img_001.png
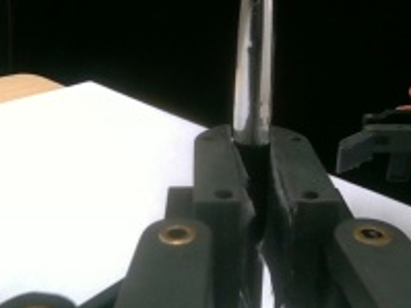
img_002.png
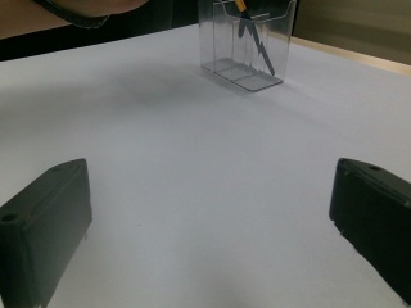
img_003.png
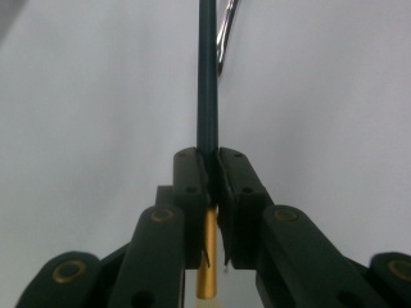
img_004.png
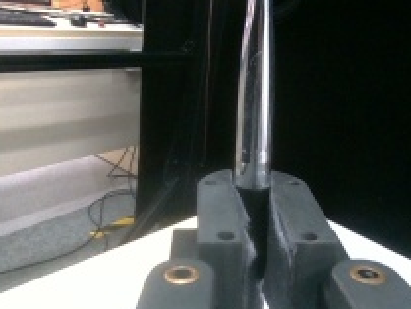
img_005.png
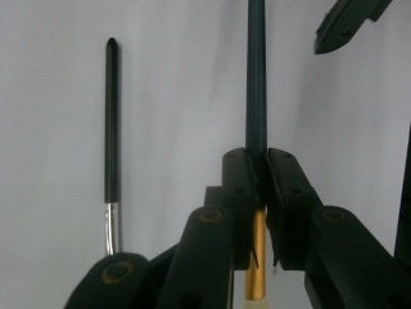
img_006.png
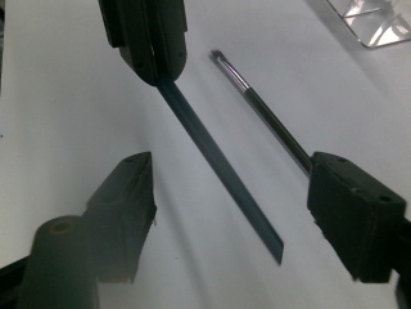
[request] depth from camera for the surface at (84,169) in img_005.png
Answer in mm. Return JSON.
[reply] {"answer_mm": 177}
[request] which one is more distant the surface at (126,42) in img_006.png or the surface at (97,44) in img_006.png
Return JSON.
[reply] {"answer": "surface at (97,44) in img_006.png"}
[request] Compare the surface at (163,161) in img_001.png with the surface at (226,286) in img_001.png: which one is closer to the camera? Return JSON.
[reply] {"answer": "surface at (226,286) in img_001.png"}
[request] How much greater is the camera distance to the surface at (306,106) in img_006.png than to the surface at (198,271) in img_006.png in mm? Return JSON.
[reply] {"answer_mm": 53}
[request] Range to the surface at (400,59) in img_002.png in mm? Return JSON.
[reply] {"answer_mm": 1260}
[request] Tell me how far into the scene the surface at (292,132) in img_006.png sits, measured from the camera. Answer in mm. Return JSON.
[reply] {"answer_mm": 204}
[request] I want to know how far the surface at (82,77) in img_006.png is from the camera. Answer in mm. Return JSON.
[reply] {"answer_mm": 228}
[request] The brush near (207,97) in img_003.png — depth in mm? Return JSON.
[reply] {"answer_mm": 89}
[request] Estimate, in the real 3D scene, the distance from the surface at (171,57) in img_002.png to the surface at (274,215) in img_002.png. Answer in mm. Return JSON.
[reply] {"answer_mm": 368}
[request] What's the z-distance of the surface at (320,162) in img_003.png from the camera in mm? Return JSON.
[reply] {"answer_mm": 172}
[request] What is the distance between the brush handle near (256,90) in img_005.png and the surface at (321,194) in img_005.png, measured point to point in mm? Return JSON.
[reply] {"answer_mm": 123}
